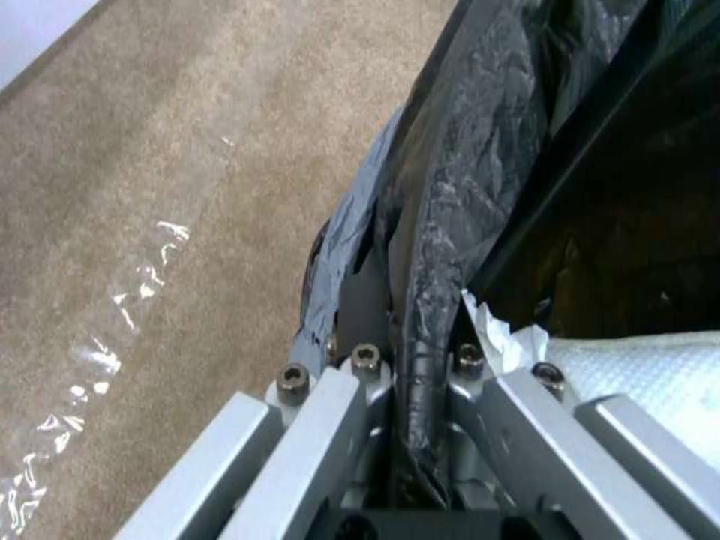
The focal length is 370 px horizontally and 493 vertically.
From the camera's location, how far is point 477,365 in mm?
94

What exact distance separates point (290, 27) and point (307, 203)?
0.876 feet

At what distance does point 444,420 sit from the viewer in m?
0.092

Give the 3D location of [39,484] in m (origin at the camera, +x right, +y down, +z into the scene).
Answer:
(-0.285, 0.144, 0.326)

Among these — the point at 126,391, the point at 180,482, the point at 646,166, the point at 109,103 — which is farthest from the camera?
the point at 109,103

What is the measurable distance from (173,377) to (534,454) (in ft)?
1.297

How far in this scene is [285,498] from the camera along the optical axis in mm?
60

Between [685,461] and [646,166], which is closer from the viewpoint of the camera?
[685,461]

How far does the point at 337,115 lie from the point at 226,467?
21.98 inches

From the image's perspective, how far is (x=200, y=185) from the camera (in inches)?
18.55

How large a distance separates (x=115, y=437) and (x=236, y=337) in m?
0.133

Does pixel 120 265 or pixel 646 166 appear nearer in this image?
pixel 646 166

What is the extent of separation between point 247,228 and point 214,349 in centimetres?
12.5

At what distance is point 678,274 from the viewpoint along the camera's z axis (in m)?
0.193

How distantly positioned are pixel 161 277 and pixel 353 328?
1.252ft

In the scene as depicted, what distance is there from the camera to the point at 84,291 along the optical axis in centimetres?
38.9

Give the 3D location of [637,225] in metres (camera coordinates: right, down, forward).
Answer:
(0.147, -0.018, 0.192)

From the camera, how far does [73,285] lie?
1.271 feet

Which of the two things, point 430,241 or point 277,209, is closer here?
point 430,241

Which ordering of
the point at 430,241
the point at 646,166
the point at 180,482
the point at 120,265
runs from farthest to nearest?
the point at 120,265 → the point at 646,166 → the point at 430,241 → the point at 180,482

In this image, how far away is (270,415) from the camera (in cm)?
8.0

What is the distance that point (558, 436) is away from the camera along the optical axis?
0.223 ft

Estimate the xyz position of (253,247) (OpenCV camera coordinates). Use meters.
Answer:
(-0.132, -0.021, 0.464)
